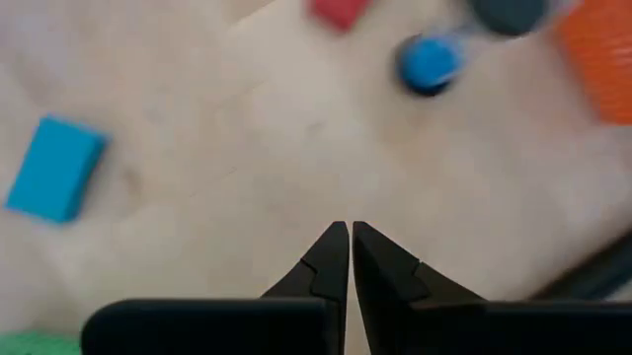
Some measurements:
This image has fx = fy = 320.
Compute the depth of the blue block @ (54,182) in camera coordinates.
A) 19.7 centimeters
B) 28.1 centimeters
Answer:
A
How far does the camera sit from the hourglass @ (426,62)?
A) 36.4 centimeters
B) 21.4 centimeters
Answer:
B
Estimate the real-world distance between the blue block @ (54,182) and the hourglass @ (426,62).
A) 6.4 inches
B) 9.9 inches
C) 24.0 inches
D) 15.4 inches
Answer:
B
